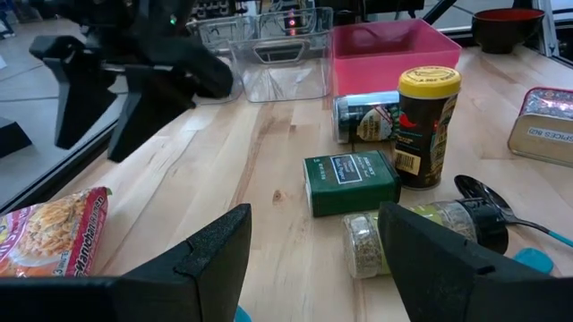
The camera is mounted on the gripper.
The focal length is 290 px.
1. If the arm picks up the packet at pixel (50, 232) and sets it down on the herb shaker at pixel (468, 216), is its sideways motion in the image leftward?
No
2. Sweeping a sheet leftward across the whole view, which ends up covered last: the packet at pixel (50, 232) or the herb shaker?
The packet
